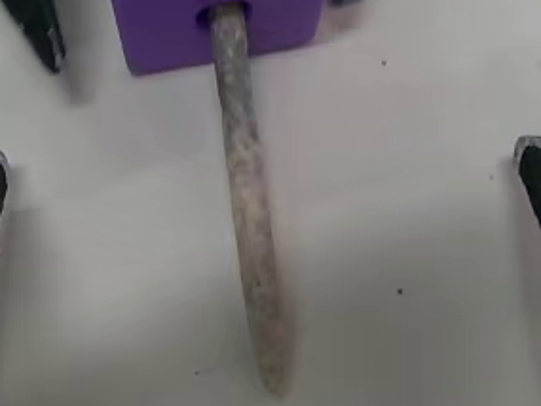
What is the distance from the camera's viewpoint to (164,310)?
10.3 cm

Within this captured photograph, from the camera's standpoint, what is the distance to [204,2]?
0.096 meters

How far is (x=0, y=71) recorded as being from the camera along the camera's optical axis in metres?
0.110

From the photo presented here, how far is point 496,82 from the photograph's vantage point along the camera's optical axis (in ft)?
0.379

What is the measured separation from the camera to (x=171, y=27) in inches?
3.92

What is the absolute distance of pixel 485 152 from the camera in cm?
11.2

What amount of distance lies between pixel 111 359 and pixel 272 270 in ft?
0.081

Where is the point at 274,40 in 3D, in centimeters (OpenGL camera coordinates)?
(0.1, 2.4, -11.0)

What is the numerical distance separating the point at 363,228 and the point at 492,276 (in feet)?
0.061

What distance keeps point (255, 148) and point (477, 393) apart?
1.71 inches

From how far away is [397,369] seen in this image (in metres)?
0.104

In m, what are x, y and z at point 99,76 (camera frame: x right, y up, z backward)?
(-0.026, 0.019, -0.111)

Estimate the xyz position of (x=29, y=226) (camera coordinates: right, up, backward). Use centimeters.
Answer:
(-3.4, -0.3, -10.5)

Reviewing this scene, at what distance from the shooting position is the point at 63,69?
11.1cm

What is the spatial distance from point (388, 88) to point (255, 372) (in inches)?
1.81

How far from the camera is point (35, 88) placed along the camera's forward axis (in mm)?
110
